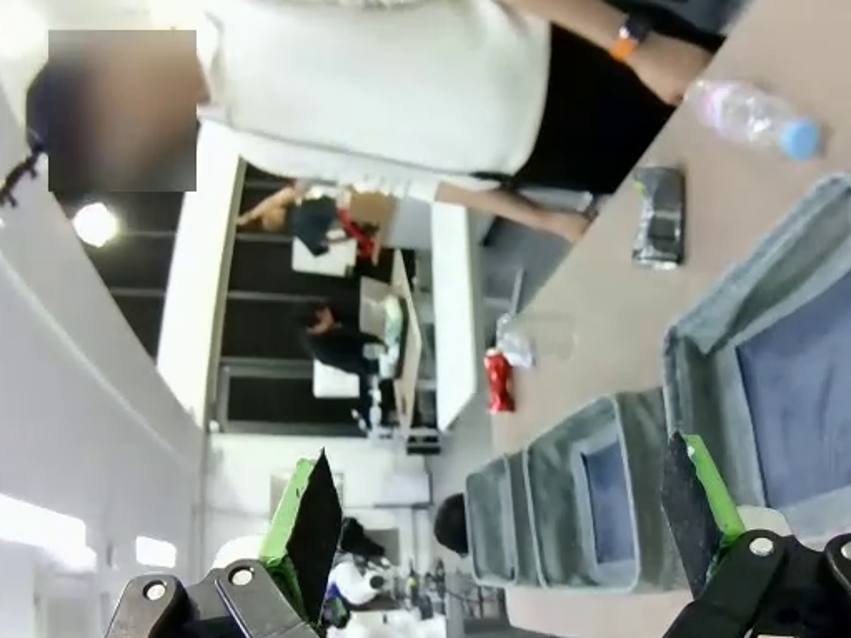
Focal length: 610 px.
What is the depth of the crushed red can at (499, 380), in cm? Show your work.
Actual size: about 12.2 cm
Edges: (497, 350), (501, 411)
Size in the image = sqrt((501 - 497)^2 + (411 - 350)^2) = 61 px
Distance from the camera = focal length * actual size / size in the image = 610 * 12.2 / 61 = 122.0 cm
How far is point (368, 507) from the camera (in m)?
5.526
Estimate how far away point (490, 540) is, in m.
1.147
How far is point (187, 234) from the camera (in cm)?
514.8
